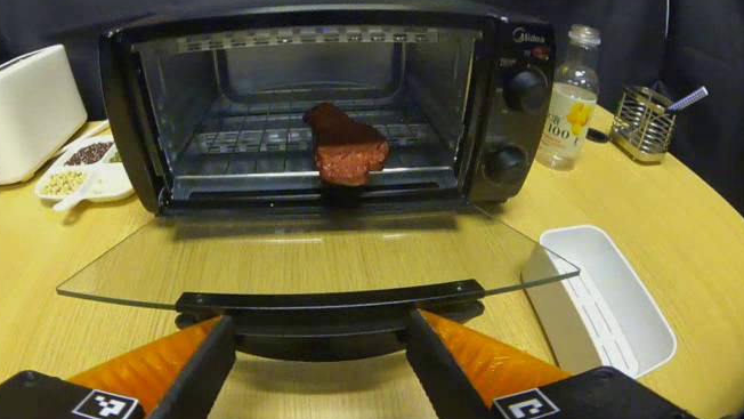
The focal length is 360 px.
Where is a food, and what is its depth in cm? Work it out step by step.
Pixel: (347, 145)
Edges: (313, 151), (382, 135)
Size in the image = sqrt((382 - 313)^2 + (151 - 135)^2) = 71 px
Actual size ≈ 6.2 cm
Distance from the camera = focal length * actual size / size in the image = 360 * 6.2 / 71 = 31.4 cm
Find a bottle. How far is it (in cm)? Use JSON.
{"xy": [569, 112], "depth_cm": 33.6}
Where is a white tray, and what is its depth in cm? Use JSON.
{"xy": [603, 299], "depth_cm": 19.9}
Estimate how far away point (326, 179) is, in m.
0.29
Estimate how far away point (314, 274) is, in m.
0.27
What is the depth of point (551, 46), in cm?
22.1
